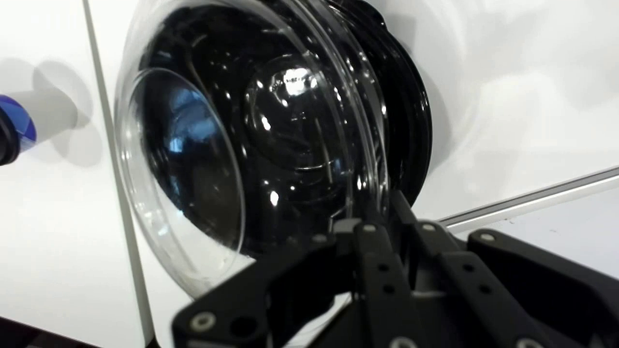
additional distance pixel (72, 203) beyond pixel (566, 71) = 22 centimeters.
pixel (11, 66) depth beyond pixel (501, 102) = 11 centimeters.
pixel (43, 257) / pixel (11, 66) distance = 34 centimeters.
